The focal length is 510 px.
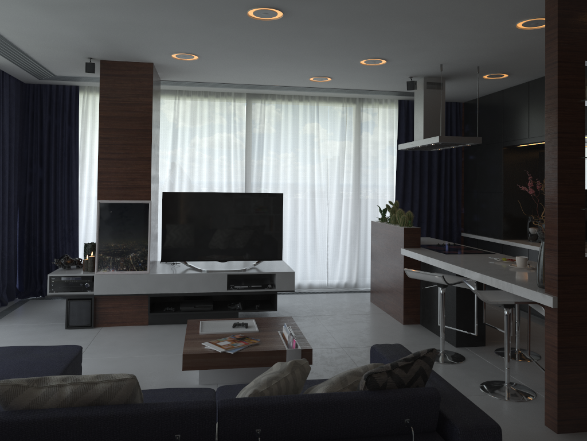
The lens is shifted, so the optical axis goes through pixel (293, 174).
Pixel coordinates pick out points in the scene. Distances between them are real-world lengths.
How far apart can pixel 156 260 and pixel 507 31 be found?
162 inches

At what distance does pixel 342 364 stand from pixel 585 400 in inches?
64.9

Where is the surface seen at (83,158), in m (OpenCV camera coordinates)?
(-2.58, -0.20, 6.22)

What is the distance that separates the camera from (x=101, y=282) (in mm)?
4783

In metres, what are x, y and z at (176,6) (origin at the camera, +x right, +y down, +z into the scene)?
(-0.78, -1.13, 3.39)

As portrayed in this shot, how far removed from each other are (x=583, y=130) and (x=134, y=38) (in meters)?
3.32

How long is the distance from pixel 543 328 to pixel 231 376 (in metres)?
3.26

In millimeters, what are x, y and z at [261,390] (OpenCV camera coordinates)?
(-116, 782, 1846)

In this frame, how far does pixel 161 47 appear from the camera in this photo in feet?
14.5

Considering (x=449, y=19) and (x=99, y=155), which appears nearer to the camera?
(x=449, y=19)

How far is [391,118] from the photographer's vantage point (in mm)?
6877

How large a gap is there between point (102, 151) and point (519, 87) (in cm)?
455

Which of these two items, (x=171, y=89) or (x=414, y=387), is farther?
(x=171, y=89)

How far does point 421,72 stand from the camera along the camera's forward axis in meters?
5.23

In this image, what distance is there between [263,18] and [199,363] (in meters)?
2.34

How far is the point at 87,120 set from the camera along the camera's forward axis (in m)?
6.29

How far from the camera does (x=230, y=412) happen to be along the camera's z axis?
174 cm

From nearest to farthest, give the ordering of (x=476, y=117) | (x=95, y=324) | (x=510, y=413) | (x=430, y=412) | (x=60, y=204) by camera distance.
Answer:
(x=430, y=412)
(x=510, y=413)
(x=95, y=324)
(x=60, y=204)
(x=476, y=117)

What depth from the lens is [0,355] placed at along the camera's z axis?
3056mm

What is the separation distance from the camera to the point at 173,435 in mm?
1724

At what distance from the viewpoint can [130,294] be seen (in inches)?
190

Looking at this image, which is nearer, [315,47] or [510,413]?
[510,413]

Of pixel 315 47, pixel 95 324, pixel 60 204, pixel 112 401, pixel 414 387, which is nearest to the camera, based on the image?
pixel 112 401
